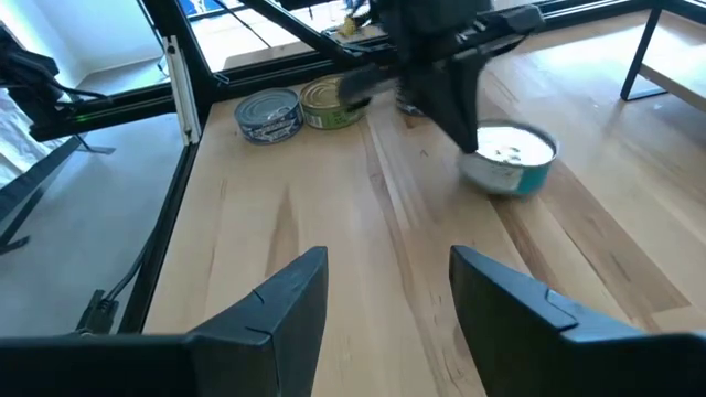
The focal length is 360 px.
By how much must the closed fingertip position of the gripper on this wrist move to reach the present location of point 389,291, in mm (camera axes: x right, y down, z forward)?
(12, 54, 174)

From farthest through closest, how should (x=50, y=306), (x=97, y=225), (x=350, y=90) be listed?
(x=97, y=225) > (x=50, y=306) > (x=350, y=90)

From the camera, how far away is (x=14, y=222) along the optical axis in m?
1.755

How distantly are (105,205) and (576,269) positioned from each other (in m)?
2.054

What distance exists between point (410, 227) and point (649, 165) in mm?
234

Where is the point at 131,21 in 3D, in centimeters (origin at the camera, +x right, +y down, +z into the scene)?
(-186.3, -144.6, 289.3)

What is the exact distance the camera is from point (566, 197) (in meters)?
0.324

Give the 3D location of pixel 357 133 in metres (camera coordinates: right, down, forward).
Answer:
(-0.003, -0.080, 0.442)

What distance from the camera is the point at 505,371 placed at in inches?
2.90

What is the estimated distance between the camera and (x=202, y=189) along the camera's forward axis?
411mm

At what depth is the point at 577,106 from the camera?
1.367 ft

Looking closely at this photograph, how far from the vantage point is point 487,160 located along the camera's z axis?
1.049ft

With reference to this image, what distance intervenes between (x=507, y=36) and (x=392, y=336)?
26.0cm

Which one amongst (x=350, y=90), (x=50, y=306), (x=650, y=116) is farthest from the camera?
(x=50, y=306)

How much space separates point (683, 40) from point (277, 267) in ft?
1.976

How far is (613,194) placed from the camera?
31.8 cm

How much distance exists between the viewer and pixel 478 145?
309 mm

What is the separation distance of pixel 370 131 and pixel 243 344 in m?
0.409

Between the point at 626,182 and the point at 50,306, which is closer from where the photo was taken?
the point at 626,182

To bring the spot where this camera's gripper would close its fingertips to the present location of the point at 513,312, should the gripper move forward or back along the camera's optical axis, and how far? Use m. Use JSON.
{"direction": "back", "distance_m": 0.039}

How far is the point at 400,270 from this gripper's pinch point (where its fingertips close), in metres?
0.192

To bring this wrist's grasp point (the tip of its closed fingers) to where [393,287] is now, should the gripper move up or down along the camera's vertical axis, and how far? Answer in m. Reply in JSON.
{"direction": "down", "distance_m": 0.051}

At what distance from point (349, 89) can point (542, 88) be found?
0.298m

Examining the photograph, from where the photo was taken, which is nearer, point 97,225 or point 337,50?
point 337,50

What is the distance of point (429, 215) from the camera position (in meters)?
0.333

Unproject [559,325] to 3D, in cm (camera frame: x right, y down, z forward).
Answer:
(3.4, 2.2, 6.1)
